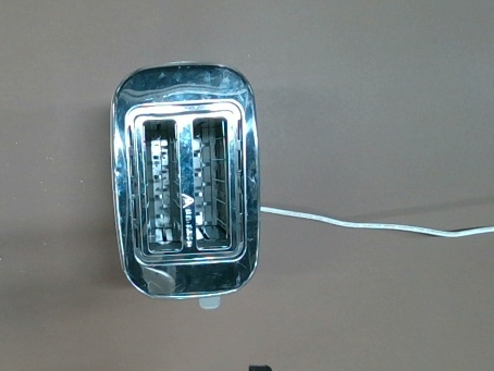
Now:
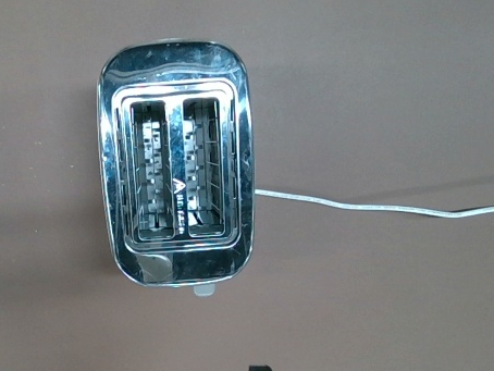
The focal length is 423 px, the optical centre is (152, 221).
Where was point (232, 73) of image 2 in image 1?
[239, 94]
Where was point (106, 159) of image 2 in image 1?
[118, 174]
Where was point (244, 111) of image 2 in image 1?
[251, 131]
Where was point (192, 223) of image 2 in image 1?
[199, 237]
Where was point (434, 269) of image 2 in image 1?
[434, 287]
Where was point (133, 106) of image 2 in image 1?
[144, 124]
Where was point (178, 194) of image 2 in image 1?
[187, 208]
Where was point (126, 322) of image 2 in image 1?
[131, 335]
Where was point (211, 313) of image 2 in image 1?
[215, 328]
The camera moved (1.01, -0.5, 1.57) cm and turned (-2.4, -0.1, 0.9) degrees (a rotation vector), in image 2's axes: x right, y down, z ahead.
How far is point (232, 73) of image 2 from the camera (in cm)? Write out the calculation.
In image 1: (239, 94)
Lens distortion: small
Corrected for the turn = (239, 94) rotated by (2.4, 0.1, -0.9) degrees = (239, 73)
Parallax in x = 239 - 232 = 7 px, too small to triangulate
Depth ≈ 40.1 cm
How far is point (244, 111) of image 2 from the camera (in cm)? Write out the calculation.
In image 1: (251, 131)
Lens distortion: small
Corrected for the turn = (251, 131) rotated by (2.4, 0.1, -0.9) degrees = (251, 111)
Parallax in x = 251 - 244 = 7 px, too small to triangulate
Depth ≈ 41.2 cm
